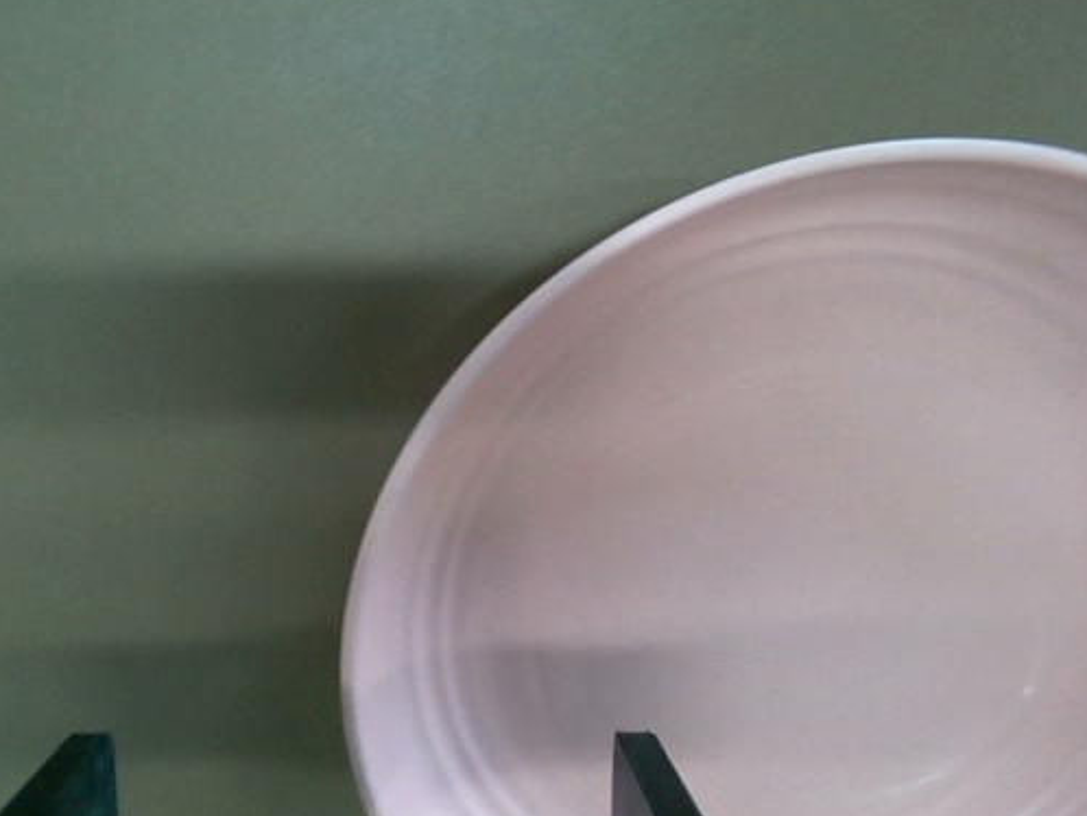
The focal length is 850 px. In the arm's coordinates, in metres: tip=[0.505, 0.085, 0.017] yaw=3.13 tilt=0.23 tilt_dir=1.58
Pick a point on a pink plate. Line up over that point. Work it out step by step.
Pink plate: pixel (758, 498)
Going straight down, the gripper lands at: (366, 752)
Gap right in the picture: about 0.080 m
Gap up in the picture: about 0.043 m
Picture right, in the arm's axes = (cos(yaw), sin(yaw)) = (cos(3.13), sin(3.13)) = (-1.000, 0.012)
Picture up, in the arm's axes = (-sin(yaw), cos(yaw)) = (-0.012, -1.000)
Move = gap right * picture right + gap up * picture up = 0.080 * (-1.000, 0.012) + 0.043 * (-0.012, -1.000) = (-0.081, -0.042) m
New position = tip + move = (0.505, 0.085) + (-0.081, -0.042) = (0.424, 0.043) m
Distance to move = sqrt((-0.081)^2 + (-0.042)^2) = 0.091 m
Already lined up (within 0.02 m)? 0.091 >= 0.02, so no
